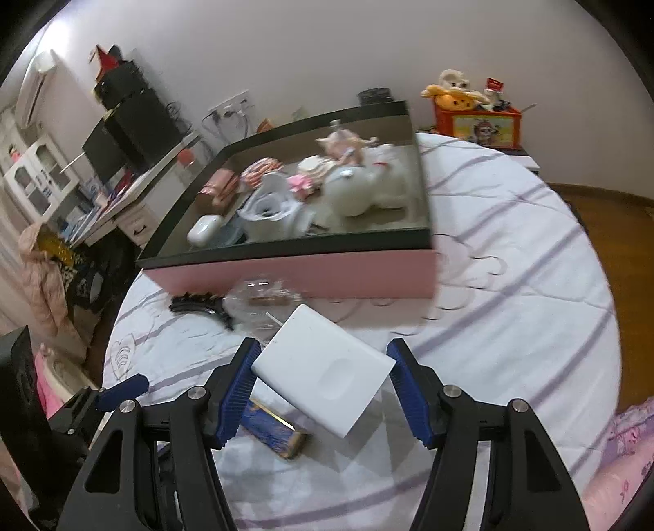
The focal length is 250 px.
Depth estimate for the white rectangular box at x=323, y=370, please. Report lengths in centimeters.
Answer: around 9.5 cm
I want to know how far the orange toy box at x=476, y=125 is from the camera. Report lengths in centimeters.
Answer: around 64.1 cm
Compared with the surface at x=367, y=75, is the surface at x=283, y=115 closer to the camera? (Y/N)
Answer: N
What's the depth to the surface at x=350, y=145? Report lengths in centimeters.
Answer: around 24.9 cm
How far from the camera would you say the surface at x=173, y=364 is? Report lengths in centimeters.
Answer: around 19.1 cm
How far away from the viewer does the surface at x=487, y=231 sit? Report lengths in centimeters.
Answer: around 16.3 cm
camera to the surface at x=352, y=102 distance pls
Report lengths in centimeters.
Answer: around 87.7 cm
